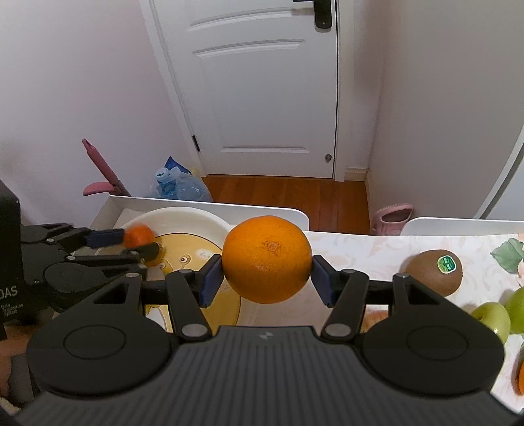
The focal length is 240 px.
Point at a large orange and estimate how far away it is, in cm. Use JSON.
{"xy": [266, 252], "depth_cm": 12.0}
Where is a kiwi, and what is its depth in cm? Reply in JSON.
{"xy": [437, 268], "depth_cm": 17.7}
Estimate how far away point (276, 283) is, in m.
0.12
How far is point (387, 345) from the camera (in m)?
0.05
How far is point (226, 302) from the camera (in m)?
0.22
